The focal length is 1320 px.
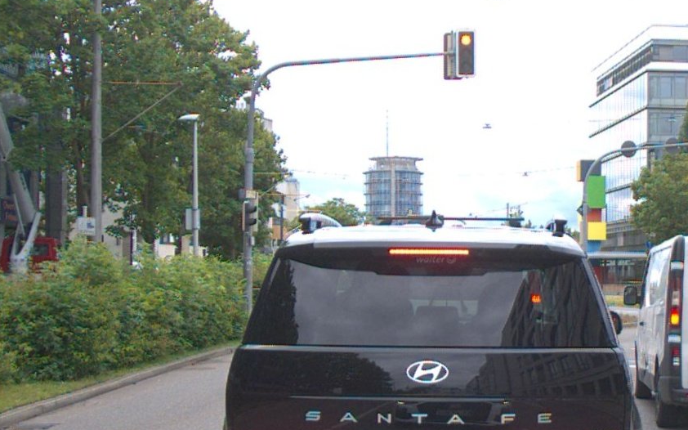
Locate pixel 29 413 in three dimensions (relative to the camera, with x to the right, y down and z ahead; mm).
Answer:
(-3550, 2149, 15310)

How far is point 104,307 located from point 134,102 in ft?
83.4

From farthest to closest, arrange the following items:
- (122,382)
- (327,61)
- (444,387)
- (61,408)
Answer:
(327,61) > (122,382) > (61,408) > (444,387)

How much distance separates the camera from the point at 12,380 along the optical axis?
16914mm

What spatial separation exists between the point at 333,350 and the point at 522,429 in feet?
2.63

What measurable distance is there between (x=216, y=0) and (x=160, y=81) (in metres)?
9.99

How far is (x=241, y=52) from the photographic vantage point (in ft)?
190

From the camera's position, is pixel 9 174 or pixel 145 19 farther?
pixel 9 174

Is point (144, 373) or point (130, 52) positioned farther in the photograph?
point (130, 52)

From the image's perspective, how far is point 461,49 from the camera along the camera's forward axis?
28.2 meters

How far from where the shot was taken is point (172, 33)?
47954 millimetres

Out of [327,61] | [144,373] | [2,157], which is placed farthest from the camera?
[2,157]

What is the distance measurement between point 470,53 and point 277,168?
53.0 m

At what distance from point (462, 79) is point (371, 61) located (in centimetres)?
213

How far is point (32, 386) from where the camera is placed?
17272mm

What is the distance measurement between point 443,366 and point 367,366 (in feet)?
1.01

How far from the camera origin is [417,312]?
7124 millimetres

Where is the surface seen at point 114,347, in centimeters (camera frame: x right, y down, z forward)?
(-331, 184, 1953)

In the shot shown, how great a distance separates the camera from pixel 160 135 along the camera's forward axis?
46.8 metres

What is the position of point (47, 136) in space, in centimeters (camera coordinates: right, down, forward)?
(-961, -243, 4455)

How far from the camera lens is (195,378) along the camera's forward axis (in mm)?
20619

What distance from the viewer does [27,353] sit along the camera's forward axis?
57.5 feet

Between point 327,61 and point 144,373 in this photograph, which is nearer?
point 144,373
